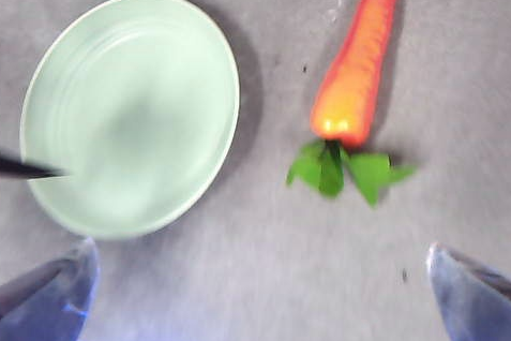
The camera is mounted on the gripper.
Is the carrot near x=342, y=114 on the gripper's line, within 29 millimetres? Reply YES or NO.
NO.

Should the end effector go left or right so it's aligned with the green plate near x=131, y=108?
Left.

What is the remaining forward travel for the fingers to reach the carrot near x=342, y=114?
Approximately 194 millimetres.

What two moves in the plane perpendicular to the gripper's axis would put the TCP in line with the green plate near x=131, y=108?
115 millimetres left, 33 millimetres down.

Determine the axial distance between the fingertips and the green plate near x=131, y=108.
Approximately 287 millimetres.

